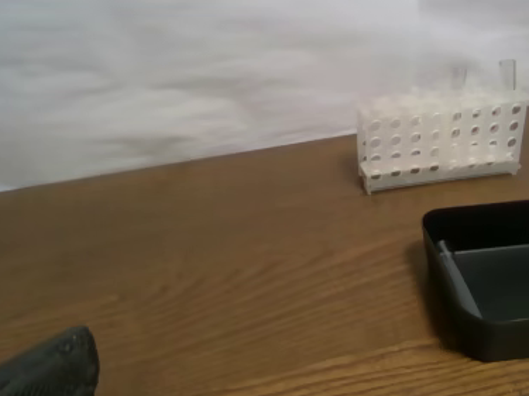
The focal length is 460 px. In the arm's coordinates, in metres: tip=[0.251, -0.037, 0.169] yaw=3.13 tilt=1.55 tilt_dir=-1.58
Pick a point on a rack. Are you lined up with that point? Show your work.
Rack: at (442, 145)
Where the gripper would land if it went straight down: below the image
Error right in the image ≈ 0.113 m
Error up in the image ≈ 0.394 m
Image right, in the arm's axes = (cos(yaw), sin(yaw)) = (cos(3.13), sin(3.13)) = (-1.000, 0.012)
Image up, in the arm's axes = (-sin(yaw), cos(yaw)) = (-0.012, -1.000)
Move = error right · image right + error up · image up = 0.113 · (-1.000, 0.012) + 0.394 · (-0.012, -1.000) = (-0.118, -0.393) m
Target = tip + move = (0.251, -0.037) + (-0.118, -0.393) = (0.133, -0.430) m
Distance to move = √((-0.118)² + (-0.393)²) = 0.410 m
Lined up (within 0.02 m)? 0.410 ≥ 0.02, so no
